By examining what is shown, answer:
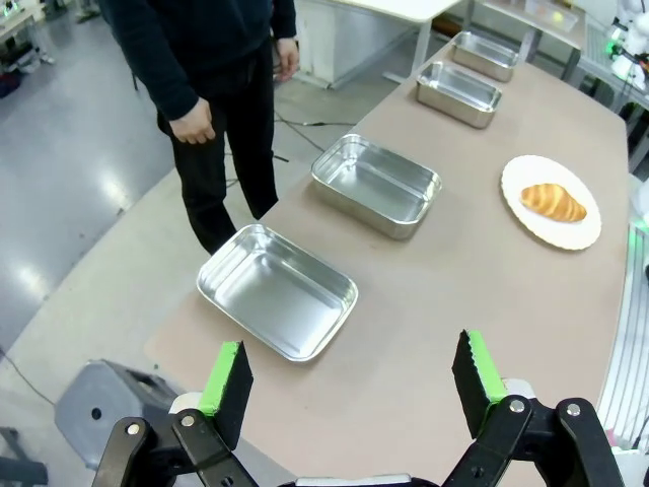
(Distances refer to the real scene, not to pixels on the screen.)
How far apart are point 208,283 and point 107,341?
4.072 feet

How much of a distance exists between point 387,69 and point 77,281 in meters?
2.36

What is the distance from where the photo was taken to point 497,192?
0.62 metres

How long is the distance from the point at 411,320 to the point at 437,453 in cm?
18.2

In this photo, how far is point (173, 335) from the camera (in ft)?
1.53

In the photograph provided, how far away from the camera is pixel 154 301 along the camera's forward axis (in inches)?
57.95

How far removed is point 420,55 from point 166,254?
145.5 cm

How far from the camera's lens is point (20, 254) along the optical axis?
157.0cm

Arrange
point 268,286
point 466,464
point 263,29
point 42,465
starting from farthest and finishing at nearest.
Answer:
1. point 42,465
2. point 263,29
3. point 268,286
4. point 466,464

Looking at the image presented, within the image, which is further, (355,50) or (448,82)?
(355,50)

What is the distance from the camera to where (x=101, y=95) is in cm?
231.4

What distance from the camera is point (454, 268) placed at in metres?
0.53

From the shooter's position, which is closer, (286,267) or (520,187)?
(286,267)

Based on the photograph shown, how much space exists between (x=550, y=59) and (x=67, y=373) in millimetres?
4419

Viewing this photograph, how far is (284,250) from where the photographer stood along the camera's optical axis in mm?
503

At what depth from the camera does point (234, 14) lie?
0.67 m

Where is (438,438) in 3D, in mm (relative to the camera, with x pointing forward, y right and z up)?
(400, 140, -234)

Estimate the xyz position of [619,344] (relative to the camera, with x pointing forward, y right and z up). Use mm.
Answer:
(586, 625, -202)

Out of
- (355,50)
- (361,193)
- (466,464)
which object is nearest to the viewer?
(466,464)

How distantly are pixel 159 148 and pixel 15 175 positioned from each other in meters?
1.21

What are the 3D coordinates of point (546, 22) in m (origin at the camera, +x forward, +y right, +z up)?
(1.403, 1.145, 1.173)

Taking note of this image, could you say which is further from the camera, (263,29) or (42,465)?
(42,465)

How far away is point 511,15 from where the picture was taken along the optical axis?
1407mm
